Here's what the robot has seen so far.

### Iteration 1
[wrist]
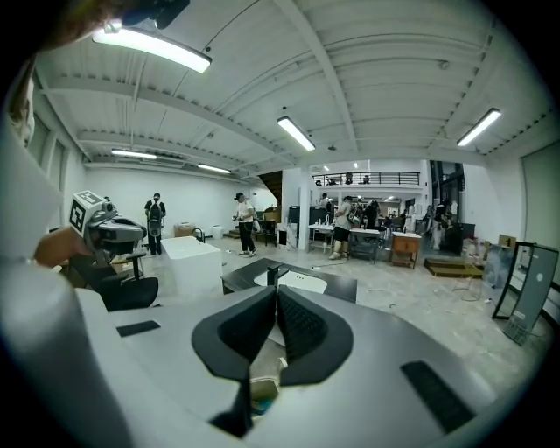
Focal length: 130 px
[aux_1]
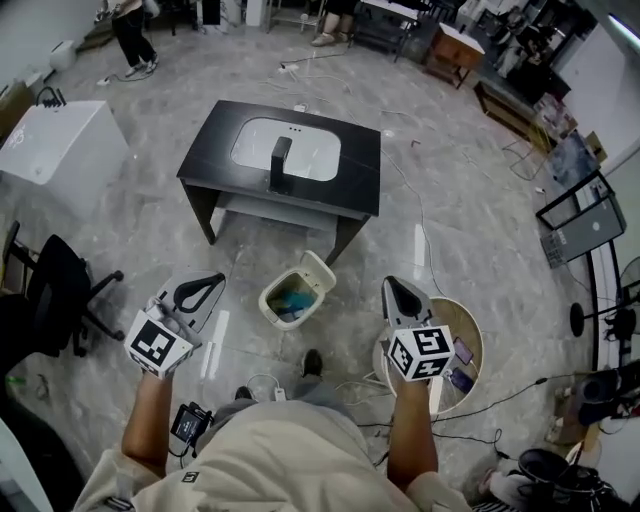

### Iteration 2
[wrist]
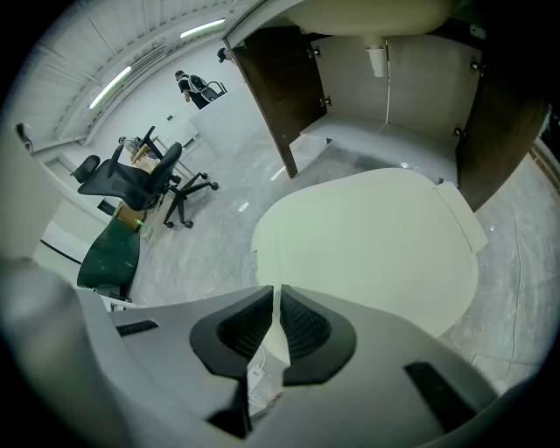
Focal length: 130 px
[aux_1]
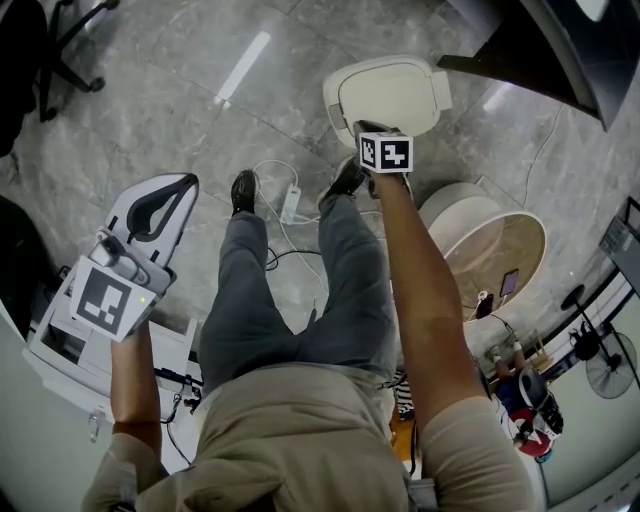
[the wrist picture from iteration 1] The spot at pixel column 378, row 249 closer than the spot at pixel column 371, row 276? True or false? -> false
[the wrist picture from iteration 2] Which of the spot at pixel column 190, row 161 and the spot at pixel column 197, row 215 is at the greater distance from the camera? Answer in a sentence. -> Out of the spot at pixel column 190, row 161 and the spot at pixel column 197, row 215, the one further from the camera is the spot at pixel column 190, row 161.
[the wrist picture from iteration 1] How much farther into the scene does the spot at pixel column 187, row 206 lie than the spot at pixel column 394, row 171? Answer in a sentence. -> The range offset of the spot at pixel column 187, row 206 beyond the spot at pixel column 394, row 171 is 0.89 m.
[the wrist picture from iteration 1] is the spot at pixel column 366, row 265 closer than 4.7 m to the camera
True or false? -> true
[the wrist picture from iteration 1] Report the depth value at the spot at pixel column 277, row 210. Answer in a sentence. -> The picture puts the spot at pixel column 277, row 210 at a depth of 4.45 m.
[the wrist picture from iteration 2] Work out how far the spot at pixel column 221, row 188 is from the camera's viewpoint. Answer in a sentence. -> As far as I can tell, the spot at pixel column 221, row 188 is 1.03 m from the camera.
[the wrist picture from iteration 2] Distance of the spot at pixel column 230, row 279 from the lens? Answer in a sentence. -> In camera coordinates, the spot at pixel column 230, row 279 has a depth of 0.61 m.
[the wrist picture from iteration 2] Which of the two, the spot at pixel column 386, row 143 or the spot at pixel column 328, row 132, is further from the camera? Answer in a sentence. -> Of the pair the spot at pixel column 386, row 143 and the spot at pixel column 328, row 132, the one farther out is the spot at pixel column 328, row 132.
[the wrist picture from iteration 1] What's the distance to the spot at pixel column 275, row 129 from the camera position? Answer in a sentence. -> The spot at pixel column 275, row 129 has a depth from the camera of 2.39 m.
